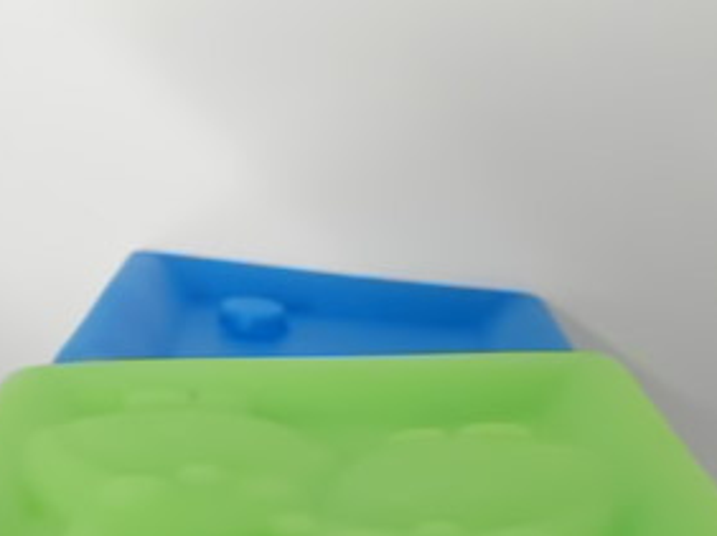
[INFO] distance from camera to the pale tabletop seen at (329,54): 16 cm
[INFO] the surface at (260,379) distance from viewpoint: 10 cm
